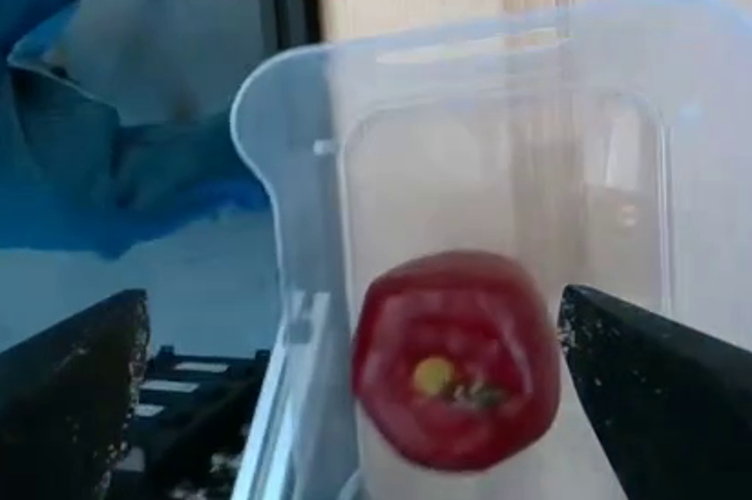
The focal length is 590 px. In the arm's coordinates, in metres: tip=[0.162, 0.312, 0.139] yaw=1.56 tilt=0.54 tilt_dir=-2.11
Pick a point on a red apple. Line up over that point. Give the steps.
Red apple: pixel (457, 358)
Where the gripper would land: (452, 255)
Offset right in the image ~ 0.005 m
Offset up in the image ~ -0.026 m
Image right, in the arm's axes = (cos(yaw), sin(yaw)) = (cos(1.56), sin(1.56)) = (0.011, 1.000)
Image up, in the arm's axes = (-sin(yaw), cos(yaw)) = (-1.000, 0.011)
Move = offset right * image right + offset up * image up = 0.005 * (0.011, 1.000) + (-0.026) * (-1.000, 0.011) = (0.026, 0.005) m
Target = tip + move = (0.162, 0.312) + (0.026, 0.005) = (0.188, 0.317) m
Length of the move = sqrt(0.026**2 + 0.005**2) = 0.026 m
Lined up before moving (within 0.02 m)? 0.026 >= 0.02, so no
